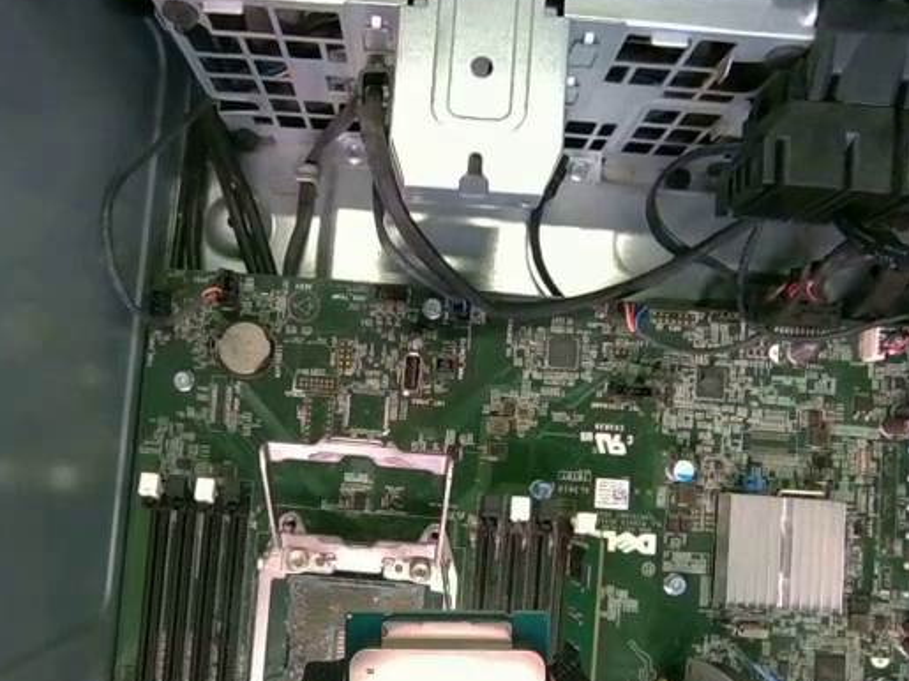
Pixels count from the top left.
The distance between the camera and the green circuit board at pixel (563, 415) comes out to 271 millimeters.
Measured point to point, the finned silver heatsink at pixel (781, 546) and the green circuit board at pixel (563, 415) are 93 millimeters apart.
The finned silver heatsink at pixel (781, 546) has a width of 46 millimeters.
